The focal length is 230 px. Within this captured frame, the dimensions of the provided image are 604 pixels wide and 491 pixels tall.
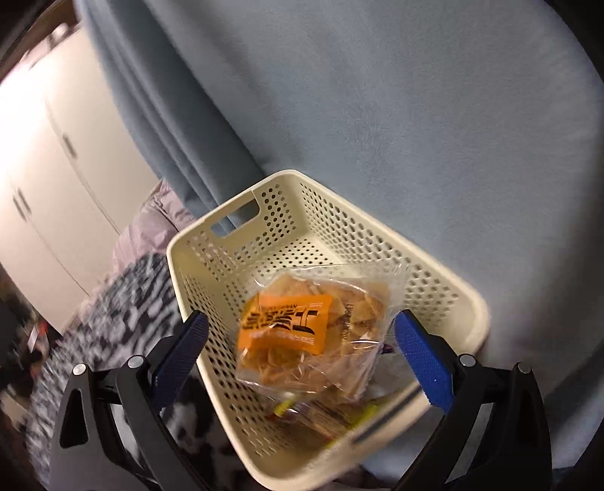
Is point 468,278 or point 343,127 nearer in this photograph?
point 468,278

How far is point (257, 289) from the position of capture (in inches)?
12.24

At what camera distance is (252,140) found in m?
0.27

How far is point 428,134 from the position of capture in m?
0.10

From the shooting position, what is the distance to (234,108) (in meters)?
0.23

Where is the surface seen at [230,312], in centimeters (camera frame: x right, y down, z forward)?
(-9.3, 8.7, 29.1)

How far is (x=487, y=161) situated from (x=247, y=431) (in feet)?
0.71

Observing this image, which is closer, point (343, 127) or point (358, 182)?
point (343, 127)

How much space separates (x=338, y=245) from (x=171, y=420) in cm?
25.3

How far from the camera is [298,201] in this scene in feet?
1.05

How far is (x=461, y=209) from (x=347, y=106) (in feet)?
0.34

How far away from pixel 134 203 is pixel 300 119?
1.27 metres

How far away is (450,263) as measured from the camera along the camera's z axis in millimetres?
143

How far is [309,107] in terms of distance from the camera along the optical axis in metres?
0.17

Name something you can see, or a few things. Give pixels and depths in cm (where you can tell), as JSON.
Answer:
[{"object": "cream basket", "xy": [234, 241], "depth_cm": 30.7}, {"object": "orange chip bag", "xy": [302, 332]}]

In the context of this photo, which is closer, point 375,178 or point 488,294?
point 488,294

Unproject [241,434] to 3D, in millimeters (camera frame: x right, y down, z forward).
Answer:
(-38, 121, 110)

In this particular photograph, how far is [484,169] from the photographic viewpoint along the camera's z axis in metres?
0.08
